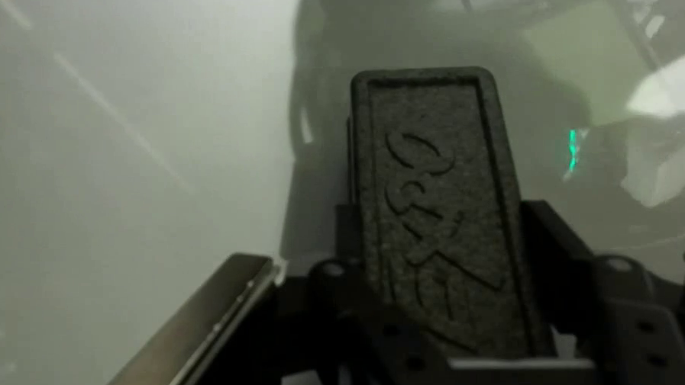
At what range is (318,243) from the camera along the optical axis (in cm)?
22.2

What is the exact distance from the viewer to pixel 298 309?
0.387ft

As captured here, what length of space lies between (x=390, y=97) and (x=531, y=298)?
0.247 feet

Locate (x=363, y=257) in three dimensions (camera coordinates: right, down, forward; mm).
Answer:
(5, 17, 146)

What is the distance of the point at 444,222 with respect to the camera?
0.507 feet

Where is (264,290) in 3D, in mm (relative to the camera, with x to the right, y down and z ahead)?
(-16, 20, 114)

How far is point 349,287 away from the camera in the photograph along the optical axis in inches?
4.48

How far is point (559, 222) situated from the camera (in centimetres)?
15.0

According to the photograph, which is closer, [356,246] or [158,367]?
[158,367]

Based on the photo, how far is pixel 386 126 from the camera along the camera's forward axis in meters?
0.17

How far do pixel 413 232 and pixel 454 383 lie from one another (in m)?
0.07

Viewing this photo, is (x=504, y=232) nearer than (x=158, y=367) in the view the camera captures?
No

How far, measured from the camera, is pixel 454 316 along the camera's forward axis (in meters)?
0.14

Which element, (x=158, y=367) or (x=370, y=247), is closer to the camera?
(x=158, y=367)

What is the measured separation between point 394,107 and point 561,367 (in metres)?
0.10

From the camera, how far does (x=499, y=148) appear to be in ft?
0.54

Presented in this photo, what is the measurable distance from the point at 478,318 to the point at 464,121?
0.06 meters

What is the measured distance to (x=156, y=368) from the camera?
0.09m

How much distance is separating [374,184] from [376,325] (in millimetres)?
69

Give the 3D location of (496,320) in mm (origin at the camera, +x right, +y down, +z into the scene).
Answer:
(38, 32, 139)

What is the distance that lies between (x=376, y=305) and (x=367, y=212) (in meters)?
0.05
